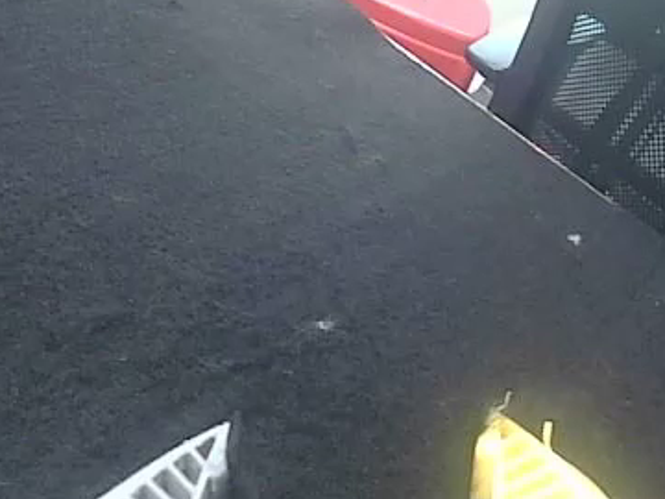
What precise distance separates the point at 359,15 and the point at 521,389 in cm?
25.3

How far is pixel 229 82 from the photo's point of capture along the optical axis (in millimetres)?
379

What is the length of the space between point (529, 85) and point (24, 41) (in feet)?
1.142

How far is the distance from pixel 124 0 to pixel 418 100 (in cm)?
14.9

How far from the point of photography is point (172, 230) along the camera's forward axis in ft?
0.978

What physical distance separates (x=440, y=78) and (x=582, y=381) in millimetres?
198

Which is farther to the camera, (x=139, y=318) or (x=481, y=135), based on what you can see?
(x=481, y=135)

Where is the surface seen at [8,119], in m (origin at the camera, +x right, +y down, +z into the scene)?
(-0.118, -0.047, 0.309)

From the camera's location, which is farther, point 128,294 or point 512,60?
point 512,60

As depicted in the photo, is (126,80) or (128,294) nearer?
(128,294)

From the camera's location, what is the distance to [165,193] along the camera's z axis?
0.311 meters

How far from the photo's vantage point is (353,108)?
0.401m

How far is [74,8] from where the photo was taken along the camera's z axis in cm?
37.5

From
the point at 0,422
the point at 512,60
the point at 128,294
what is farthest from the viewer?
the point at 512,60

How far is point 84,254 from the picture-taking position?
0.275 metres

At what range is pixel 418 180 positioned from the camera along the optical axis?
0.377 meters

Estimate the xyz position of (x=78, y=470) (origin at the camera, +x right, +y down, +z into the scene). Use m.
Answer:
(-0.067, 0.058, 0.220)

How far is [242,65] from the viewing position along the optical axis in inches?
15.38

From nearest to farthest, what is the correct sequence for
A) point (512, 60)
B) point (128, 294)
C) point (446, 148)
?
point (128, 294)
point (446, 148)
point (512, 60)

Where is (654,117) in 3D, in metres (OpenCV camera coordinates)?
(0.211, -0.086, 0.558)

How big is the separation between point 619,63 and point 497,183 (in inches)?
8.26

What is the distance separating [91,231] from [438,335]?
0.129 meters

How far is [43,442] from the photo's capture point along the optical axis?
0.222m
